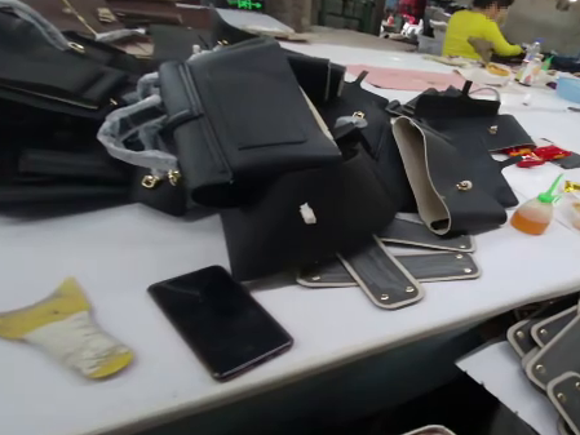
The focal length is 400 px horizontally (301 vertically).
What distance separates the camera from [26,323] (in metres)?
0.469

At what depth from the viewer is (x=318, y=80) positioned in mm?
642

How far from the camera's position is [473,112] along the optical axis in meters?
0.931

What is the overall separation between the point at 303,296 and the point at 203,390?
0.143 m

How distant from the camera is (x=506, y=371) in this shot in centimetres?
45.7

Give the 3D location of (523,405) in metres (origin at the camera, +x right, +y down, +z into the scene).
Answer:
(0.270, 0.303, 0.421)

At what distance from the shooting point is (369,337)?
42.6 centimetres

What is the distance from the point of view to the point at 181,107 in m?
0.497

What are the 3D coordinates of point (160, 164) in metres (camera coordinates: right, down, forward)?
(-0.120, -0.072, 0.480)

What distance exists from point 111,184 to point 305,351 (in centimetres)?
39.1

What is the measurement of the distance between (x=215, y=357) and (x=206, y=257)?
16.1 centimetres

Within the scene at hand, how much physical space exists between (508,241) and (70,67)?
78.3 cm

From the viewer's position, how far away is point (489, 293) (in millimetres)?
477

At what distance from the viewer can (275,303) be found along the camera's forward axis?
0.478m

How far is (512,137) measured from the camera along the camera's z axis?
0.870 metres

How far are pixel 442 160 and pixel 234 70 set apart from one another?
0.337m

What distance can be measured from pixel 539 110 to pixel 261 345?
4.514 feet

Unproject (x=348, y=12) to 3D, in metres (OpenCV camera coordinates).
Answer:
(0.494, -2.342, 3.441)
